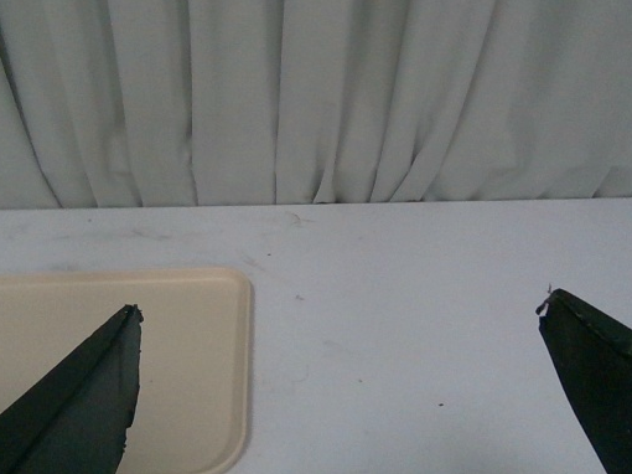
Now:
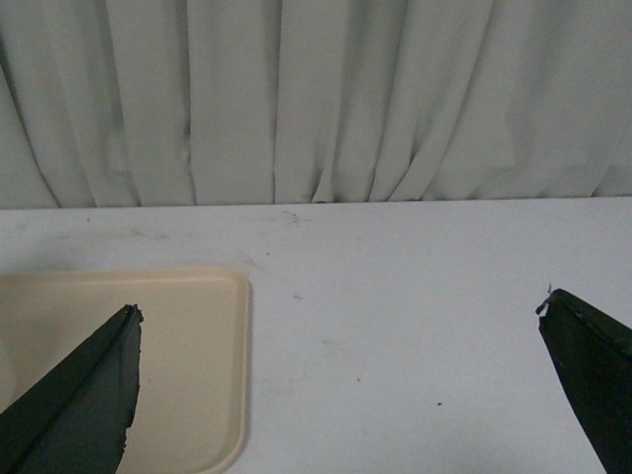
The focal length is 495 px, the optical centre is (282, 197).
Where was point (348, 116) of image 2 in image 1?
[350, 116]
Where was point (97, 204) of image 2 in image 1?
[98, 204]
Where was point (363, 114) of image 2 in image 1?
[365, 115]
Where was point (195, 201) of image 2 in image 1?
[196, 202]
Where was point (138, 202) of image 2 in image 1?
[139, 203]
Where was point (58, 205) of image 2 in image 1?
[60, 205]
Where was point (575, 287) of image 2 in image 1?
[576, 287]
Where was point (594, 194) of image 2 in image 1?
[595, 195]
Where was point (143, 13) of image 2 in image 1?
[145, 13]
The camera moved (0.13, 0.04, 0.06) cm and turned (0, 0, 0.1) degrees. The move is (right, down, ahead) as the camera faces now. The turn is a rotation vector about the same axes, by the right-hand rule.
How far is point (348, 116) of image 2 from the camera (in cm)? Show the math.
Same point in image 1: (350, 116)
Lens distortion: small
Corrected for the turn = (350, 116) rotated by (0, 0, -0.1) degrees = (350, 116)
Disparity in x = 350 - 348 = 2 px, too small to triangulate
Estimated depth: about 55.8 cm
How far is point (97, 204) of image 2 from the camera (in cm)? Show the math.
Same point in image 1: (98, 204)
Lens distortion: small
Corrected for the turn = (98, 204) rotated by (0, 0, -0.1) degrees = (98, 204)
Disparity in x = 98 - 97 = 1 px, too small to triangulate
Estimated depth: about 63.2 cm
